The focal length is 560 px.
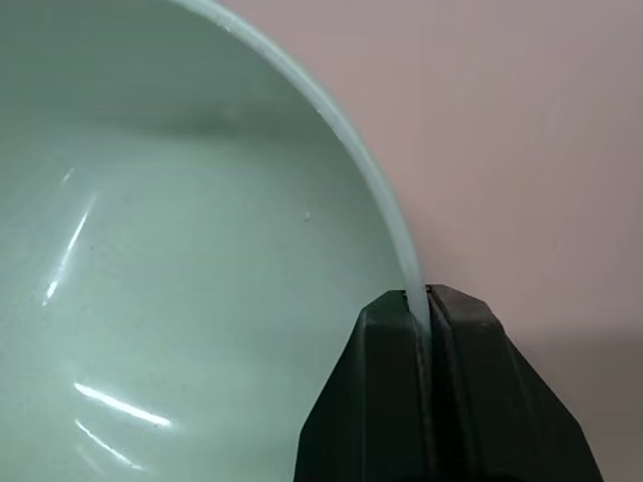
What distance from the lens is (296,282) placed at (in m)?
0.124

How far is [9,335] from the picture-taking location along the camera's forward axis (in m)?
0.153

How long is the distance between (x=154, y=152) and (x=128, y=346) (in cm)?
5.3

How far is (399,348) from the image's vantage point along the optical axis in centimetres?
7.1

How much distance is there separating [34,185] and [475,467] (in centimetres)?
12.6

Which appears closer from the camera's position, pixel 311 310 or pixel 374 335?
pixel 374 335

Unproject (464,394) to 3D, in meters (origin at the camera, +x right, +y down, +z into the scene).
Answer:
(0.017, 0.019, 0.065)

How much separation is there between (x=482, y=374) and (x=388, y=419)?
14mm

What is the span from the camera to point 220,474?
0.140 m

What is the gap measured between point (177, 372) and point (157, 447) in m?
0.021

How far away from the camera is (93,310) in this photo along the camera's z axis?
15.0 cm

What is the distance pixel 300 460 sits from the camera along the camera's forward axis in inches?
2.50

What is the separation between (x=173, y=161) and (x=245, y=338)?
0.045 m

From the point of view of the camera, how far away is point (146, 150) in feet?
0.433

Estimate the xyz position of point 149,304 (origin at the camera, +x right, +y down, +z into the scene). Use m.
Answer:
(-0.044, 0.016, 0.145)

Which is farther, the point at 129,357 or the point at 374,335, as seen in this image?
the point at 129,357

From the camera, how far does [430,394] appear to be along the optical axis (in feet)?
0.255

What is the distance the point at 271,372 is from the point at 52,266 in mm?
66

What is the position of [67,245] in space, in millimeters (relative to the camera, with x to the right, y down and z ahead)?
(-65, 1, 148)

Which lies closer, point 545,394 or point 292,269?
point 545,394

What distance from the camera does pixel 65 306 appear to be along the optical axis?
152 millimetres
